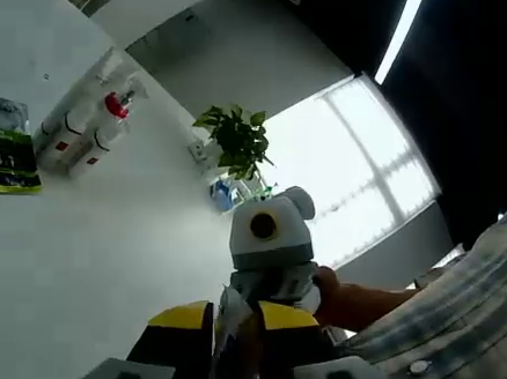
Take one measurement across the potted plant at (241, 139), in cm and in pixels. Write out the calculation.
Actual size ≈ 31.3 cm
Edge pixels: (224, 110), (258, 168)
Size in the image = √((258 - 224)² + (168 - 110)²) = 67 px
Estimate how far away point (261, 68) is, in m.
2.57
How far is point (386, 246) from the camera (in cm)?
216.6
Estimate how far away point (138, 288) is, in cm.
32.7
